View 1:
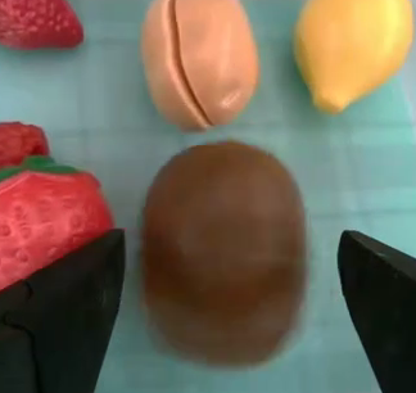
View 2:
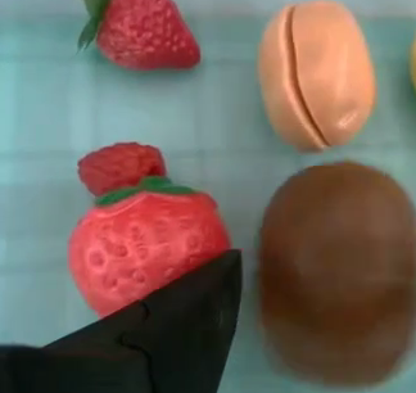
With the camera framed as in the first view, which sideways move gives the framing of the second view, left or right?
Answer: left
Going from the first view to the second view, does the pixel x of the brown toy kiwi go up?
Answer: yes
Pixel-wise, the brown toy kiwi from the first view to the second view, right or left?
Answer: right
